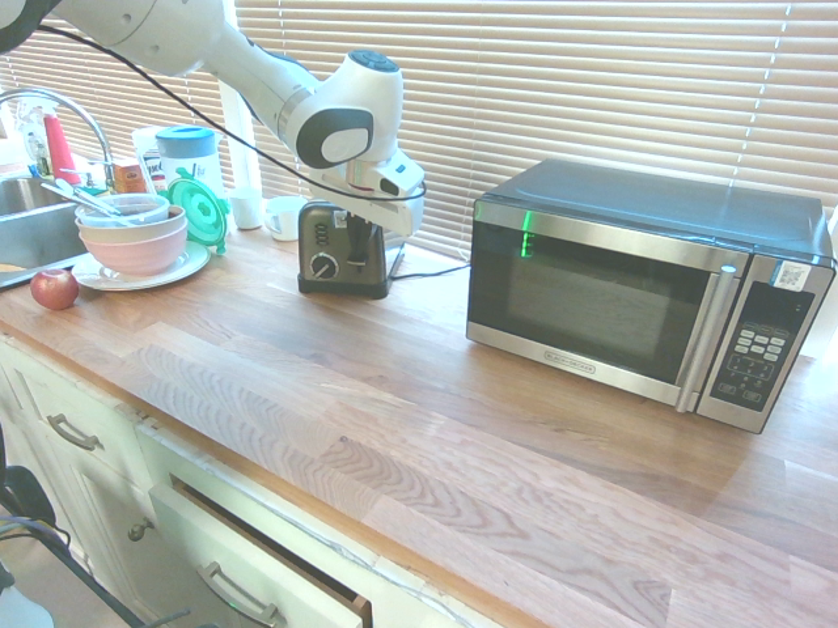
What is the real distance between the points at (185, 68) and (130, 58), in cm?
4.5
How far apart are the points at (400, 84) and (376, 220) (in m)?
0.22
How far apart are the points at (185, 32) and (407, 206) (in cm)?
37.4
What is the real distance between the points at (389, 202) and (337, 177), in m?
0.10
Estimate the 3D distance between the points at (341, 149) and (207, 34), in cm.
21.3
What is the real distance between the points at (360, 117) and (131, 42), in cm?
26.9
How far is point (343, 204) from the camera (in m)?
0.84
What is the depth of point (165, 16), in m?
0.44
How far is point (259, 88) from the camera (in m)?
0.67
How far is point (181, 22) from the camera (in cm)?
44.9
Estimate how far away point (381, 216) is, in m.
0.82
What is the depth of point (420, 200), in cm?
78.3
